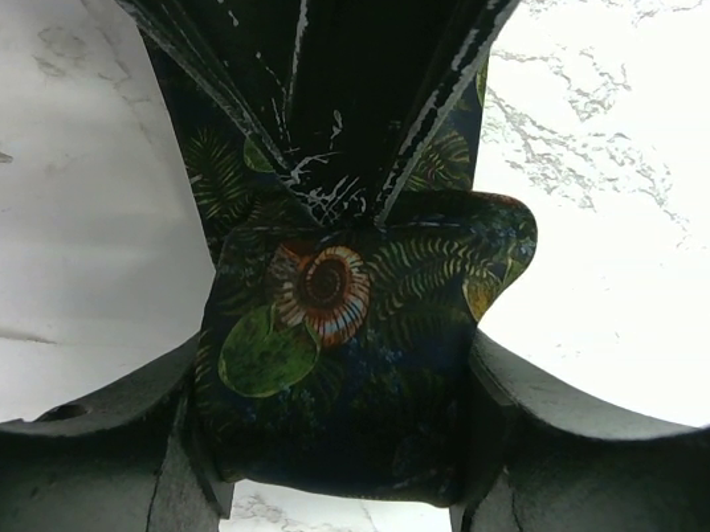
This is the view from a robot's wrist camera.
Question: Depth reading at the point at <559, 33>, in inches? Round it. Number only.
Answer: 5

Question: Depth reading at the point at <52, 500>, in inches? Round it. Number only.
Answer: 2

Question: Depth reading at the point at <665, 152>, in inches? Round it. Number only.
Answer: 6

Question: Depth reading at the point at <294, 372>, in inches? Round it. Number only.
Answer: 4

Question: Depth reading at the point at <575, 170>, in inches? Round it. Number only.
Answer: 6

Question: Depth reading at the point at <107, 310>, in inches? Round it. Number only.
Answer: 6

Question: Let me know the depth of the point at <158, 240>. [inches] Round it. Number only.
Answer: 6

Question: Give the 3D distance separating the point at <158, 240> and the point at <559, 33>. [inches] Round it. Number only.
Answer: 5

